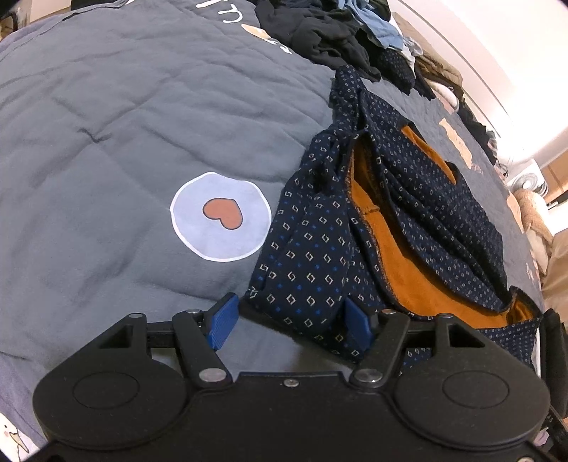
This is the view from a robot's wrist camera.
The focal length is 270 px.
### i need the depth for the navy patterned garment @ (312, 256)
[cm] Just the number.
16.0

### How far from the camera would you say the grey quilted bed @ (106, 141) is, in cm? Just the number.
14.7

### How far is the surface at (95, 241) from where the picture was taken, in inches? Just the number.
4.7

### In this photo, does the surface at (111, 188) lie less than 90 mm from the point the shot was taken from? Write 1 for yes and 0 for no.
0

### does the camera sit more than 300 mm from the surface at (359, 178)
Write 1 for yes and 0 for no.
0

